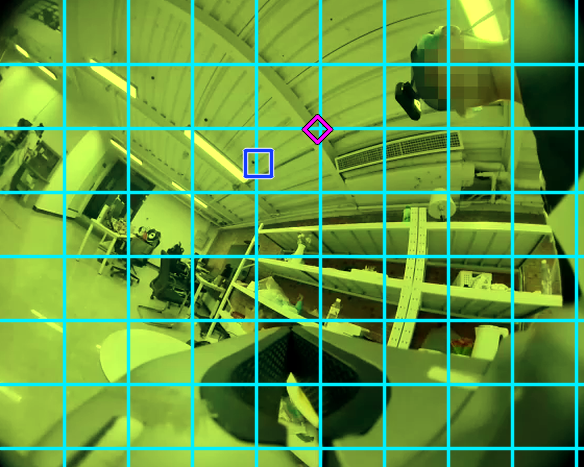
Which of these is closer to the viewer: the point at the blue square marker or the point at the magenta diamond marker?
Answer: the point at the magenta diamond marker
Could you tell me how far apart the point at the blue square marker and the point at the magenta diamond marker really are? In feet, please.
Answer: 4.0 feet
